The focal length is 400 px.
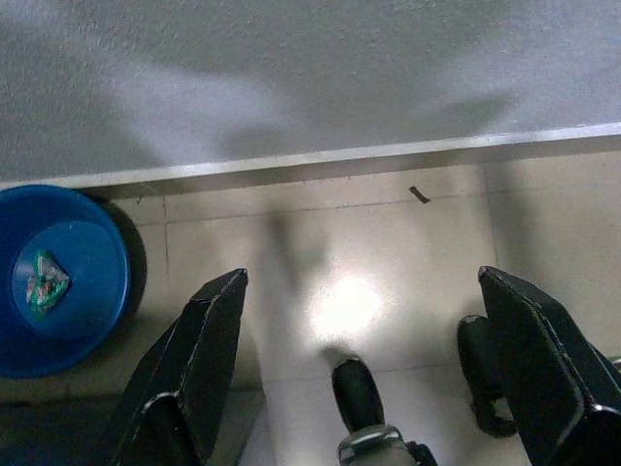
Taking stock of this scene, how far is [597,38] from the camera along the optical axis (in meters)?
0.36

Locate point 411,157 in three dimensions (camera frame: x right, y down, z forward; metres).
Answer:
(0.161, -0.120, 0.633)

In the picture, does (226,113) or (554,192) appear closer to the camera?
(226,113)

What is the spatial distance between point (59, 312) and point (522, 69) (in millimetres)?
788

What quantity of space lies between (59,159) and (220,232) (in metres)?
0.27

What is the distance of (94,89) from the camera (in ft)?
1.21

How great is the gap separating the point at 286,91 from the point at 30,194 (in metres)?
0.47

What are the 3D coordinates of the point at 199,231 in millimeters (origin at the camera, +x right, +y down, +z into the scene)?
(-205, -1, 715)

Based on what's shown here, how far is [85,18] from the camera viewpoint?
272mm

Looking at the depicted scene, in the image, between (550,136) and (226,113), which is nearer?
(226,113)

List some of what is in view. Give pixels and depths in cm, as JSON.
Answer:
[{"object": "small greenish cloth", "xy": [44, 282], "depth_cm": 64.9}, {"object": "tiled floor", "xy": [388, 253], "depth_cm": 70.2}]

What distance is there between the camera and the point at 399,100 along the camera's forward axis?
17.78 inches

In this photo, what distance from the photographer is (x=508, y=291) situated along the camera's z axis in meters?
0.09

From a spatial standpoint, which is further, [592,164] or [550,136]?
[592,164]

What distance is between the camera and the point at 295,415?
66.8 cm

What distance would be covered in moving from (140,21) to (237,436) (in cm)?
43.8

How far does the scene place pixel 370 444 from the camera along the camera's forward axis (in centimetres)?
34.5

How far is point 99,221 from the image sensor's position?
0.64m
